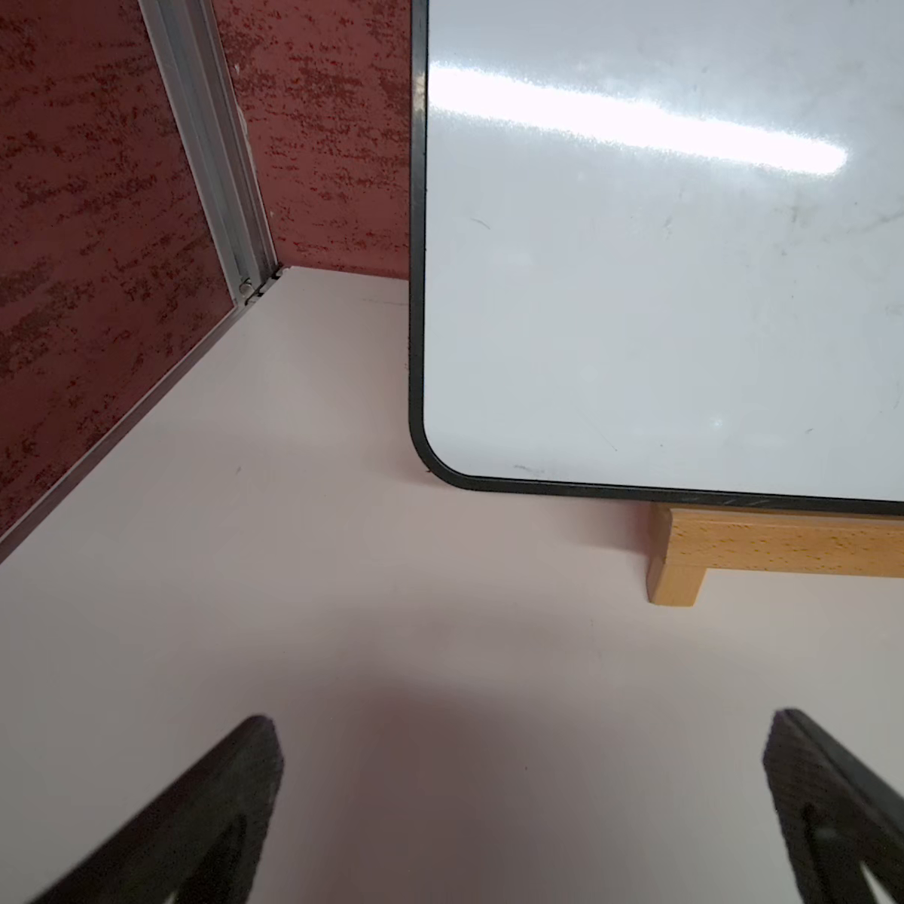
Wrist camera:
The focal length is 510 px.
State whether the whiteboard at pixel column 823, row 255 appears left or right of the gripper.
right
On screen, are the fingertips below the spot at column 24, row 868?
no
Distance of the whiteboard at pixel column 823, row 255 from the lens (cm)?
17.7
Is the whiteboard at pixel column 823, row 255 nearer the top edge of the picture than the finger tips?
yes
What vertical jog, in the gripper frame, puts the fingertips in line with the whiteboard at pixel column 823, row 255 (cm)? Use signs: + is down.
-6.5
